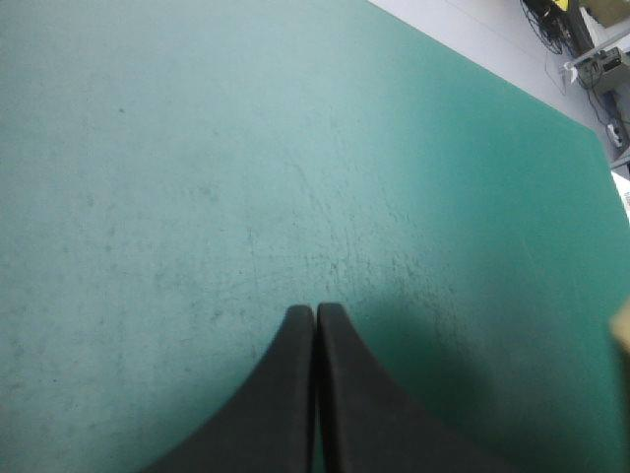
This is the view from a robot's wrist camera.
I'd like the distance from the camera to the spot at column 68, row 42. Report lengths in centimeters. 29.9
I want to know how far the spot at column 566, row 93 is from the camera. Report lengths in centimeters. 332.2
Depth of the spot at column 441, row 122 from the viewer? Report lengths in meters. 0.569
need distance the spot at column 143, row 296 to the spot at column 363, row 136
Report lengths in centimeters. 26.5
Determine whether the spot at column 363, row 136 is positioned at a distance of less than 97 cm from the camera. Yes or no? yes
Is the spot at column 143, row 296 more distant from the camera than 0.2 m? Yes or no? yes
